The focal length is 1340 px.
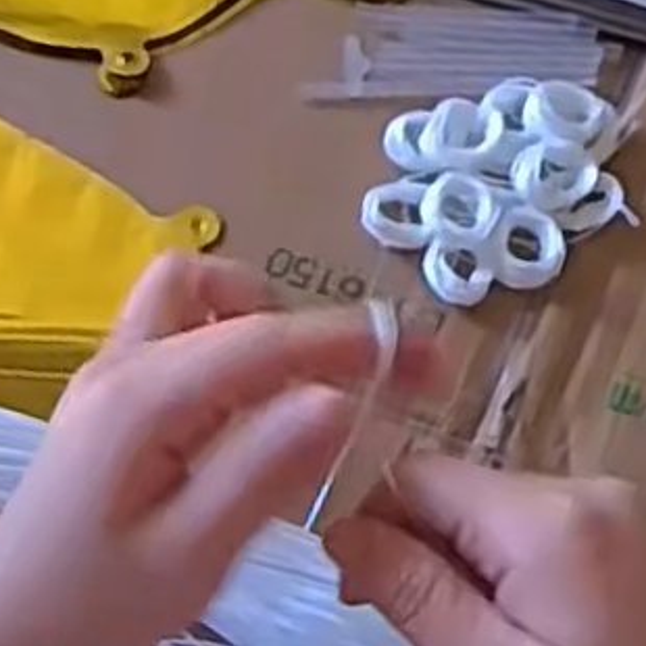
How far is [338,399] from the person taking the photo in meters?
0.299

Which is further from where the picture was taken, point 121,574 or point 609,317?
point 609,317

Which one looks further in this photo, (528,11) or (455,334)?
(528,11)

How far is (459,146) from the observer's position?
1.582 feet

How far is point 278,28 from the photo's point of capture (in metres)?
0.520

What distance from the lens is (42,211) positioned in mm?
473

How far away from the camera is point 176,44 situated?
51.5 cm

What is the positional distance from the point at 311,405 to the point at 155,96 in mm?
237

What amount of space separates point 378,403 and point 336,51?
0.147 meters

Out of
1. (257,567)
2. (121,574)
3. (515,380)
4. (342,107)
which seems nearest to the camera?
(121,574)

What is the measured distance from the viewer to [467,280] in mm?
466

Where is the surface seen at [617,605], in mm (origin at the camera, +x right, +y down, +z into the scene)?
(62, 60, 286)

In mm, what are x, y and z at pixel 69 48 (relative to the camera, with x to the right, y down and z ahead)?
(-95, -102, 506)

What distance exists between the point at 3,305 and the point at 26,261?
18 millimetres

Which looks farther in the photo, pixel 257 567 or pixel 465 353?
pixel 465 353

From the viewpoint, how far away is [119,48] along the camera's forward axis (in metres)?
0.505

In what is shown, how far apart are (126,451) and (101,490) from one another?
0.42 inches

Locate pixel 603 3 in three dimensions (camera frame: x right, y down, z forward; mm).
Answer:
(102, -117, 523)

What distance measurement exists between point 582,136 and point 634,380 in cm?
9.1

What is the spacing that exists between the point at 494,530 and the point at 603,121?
0.236 metres

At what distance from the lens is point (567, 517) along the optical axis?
0.955 ft

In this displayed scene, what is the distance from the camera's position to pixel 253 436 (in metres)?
0.298

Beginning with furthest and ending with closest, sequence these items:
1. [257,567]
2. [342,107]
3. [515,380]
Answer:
[342,107] → [515,380] → [257,567]
